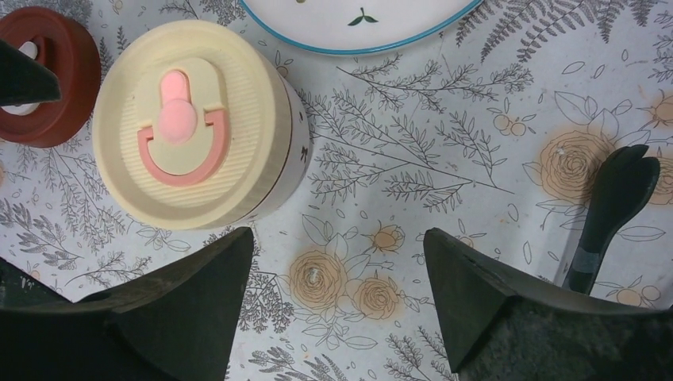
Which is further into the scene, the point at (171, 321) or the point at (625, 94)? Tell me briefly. the point at (625, 94)
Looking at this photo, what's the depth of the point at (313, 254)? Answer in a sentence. The depth is 23.1 cm.
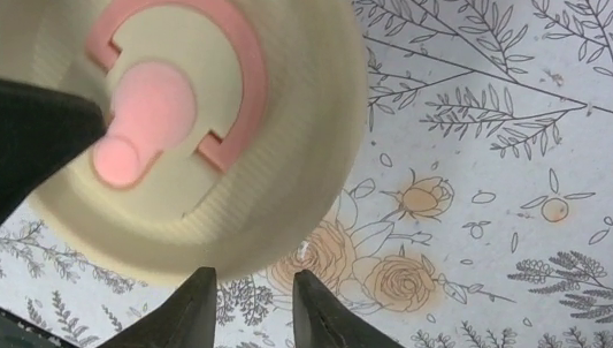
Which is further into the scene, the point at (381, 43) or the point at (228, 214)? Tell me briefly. the point at (381, 43)
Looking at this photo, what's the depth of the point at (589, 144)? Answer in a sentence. The depth is 18.8 cm.
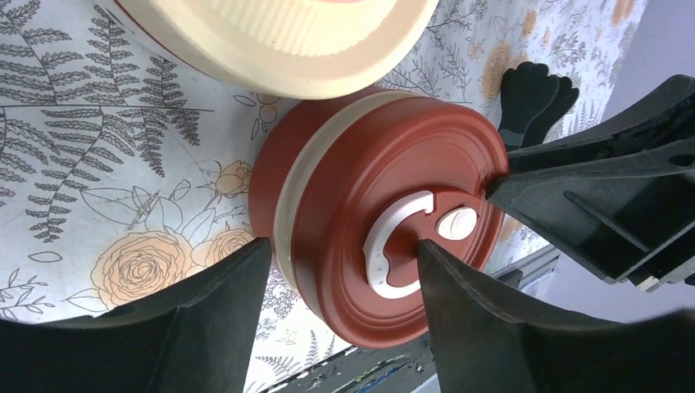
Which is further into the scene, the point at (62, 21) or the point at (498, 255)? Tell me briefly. the point at (498, 255)
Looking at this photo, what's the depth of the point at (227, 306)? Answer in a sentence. The depth is 9.6 cm.
